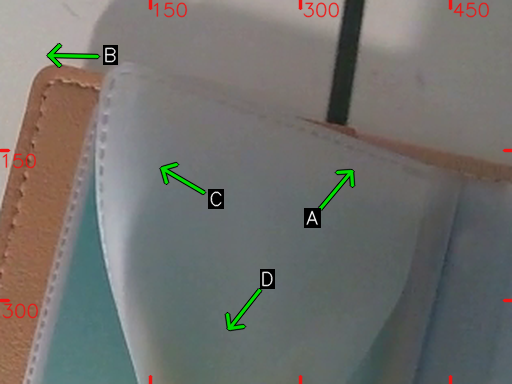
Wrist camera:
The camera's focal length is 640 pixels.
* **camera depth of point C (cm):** 11.4
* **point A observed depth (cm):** 11.5
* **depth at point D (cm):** 10.7
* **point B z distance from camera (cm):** 12.1
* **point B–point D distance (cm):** 6.2
